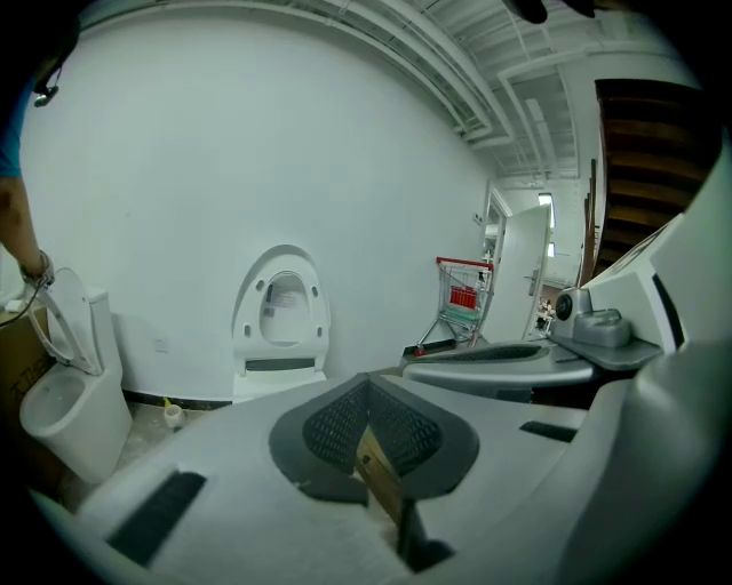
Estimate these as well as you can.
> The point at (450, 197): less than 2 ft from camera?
no
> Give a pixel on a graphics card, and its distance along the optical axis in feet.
can't see any graphics card
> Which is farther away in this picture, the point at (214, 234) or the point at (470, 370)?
the point at (214, 234)
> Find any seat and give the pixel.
(281, 312)
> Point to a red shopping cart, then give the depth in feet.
(463, 299), 5 ft
